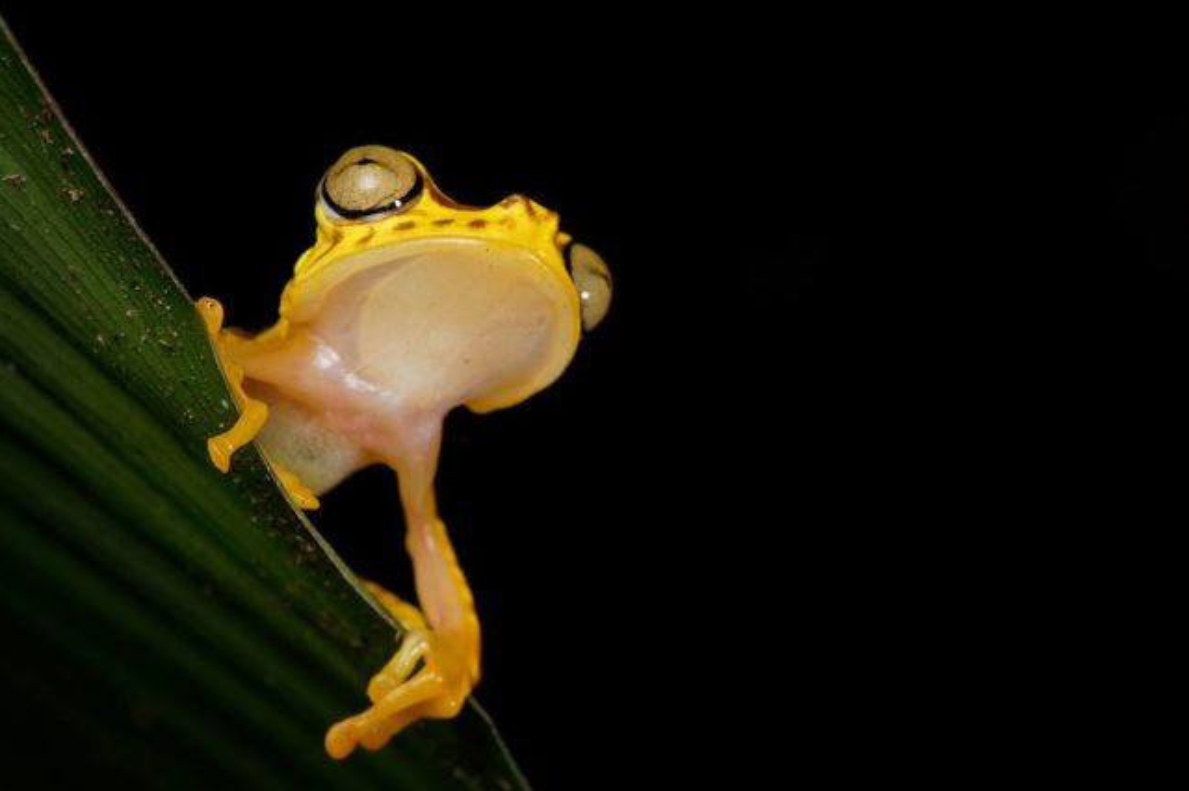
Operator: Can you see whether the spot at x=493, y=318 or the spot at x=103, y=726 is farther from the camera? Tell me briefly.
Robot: The more distant is the spot at x=493, y=318.
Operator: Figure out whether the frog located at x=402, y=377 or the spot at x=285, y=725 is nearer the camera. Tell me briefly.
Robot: The spot at x=285, y=725, by the look of it.
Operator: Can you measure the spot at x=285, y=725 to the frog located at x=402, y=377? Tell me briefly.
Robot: Around 29 mm.
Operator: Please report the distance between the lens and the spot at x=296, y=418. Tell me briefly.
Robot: Close to 72 mm.
